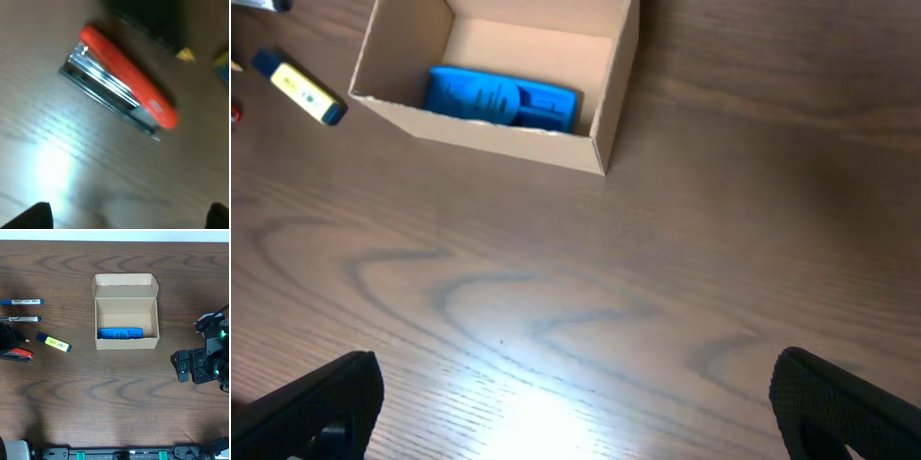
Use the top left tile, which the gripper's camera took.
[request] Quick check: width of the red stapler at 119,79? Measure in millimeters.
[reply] approx. 40 mm
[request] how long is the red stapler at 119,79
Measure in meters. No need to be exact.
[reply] approx. 0.10 m
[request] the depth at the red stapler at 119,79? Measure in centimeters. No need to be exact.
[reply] approx. 18 cm
